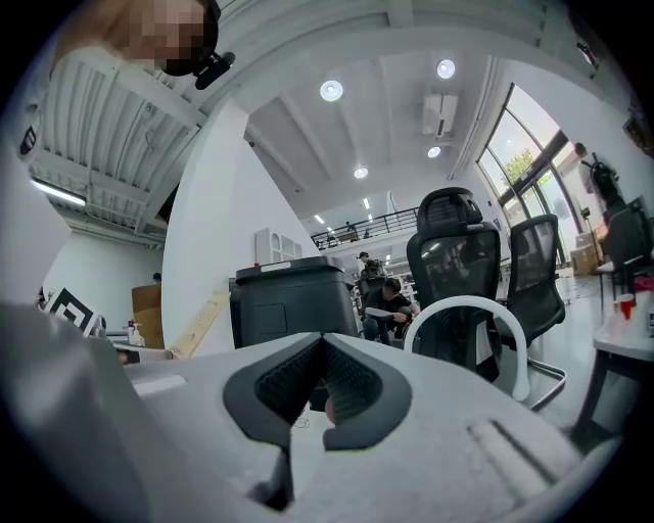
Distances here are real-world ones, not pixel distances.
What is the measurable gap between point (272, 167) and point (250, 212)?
396.5cm

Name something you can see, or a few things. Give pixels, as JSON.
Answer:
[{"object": "tube", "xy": [199, 326]}]

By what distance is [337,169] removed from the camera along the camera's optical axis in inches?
212.34

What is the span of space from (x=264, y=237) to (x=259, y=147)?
4141 millimetres

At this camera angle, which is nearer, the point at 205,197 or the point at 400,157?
the point at 205,197

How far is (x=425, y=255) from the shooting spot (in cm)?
45.3

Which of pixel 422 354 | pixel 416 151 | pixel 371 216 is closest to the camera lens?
pixel 422 354

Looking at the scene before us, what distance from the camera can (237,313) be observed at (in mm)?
682

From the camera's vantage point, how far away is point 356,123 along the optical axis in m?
3.686

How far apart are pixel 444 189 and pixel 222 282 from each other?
96.4cm

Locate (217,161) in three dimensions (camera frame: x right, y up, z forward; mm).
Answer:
(-573, 514, 636)

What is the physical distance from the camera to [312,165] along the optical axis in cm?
521.1

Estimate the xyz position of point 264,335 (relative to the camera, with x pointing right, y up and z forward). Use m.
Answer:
(-0.261, -0.327, 0.591)

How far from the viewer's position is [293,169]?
5257 mm

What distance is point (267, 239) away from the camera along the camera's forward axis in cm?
201.6

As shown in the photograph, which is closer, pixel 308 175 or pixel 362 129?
pixel 362 129

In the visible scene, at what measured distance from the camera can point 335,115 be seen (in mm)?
3547

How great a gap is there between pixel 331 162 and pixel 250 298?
5.872 m
